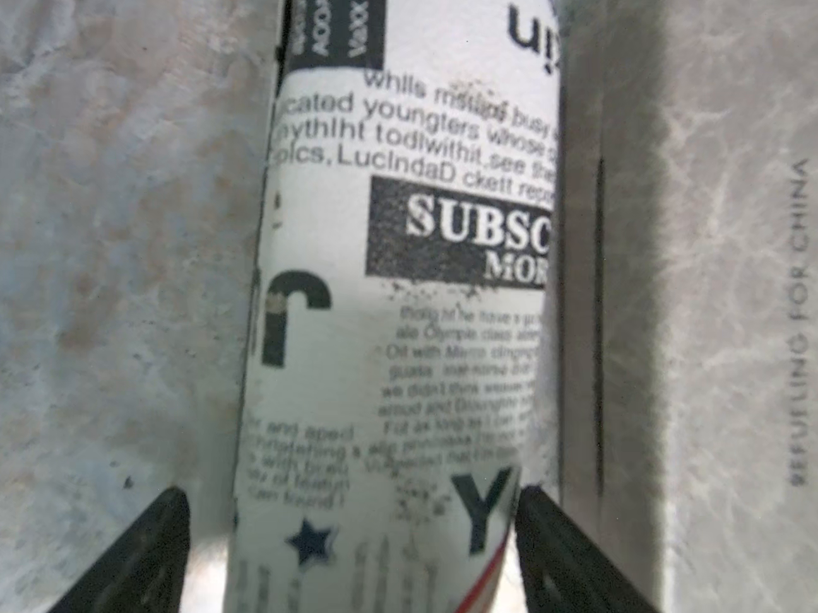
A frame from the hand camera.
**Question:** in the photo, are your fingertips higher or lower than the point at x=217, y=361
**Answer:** lower

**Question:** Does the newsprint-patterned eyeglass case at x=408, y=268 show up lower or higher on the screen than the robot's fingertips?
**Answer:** higher

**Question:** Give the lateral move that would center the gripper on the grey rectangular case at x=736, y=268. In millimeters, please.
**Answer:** right 84 mm

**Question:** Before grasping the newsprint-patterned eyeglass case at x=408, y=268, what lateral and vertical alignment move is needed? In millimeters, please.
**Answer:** right 11 mm and up 52 mm

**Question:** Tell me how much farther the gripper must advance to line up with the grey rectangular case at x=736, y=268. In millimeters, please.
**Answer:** 19 mm

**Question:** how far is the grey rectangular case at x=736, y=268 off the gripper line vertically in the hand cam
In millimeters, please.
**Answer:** up 46 mm

